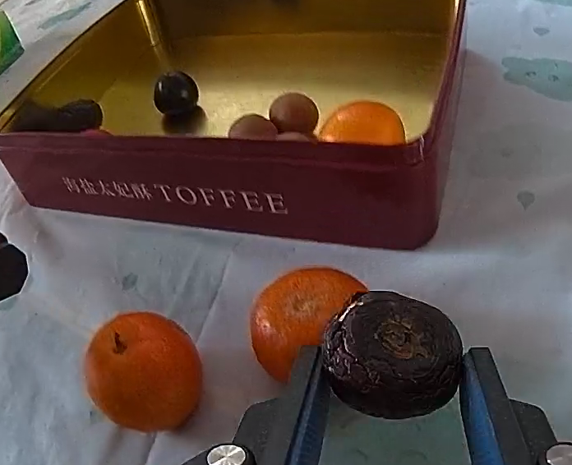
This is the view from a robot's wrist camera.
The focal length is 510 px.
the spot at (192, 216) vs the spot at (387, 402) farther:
spot at (192, 216)
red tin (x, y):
(231, 200)
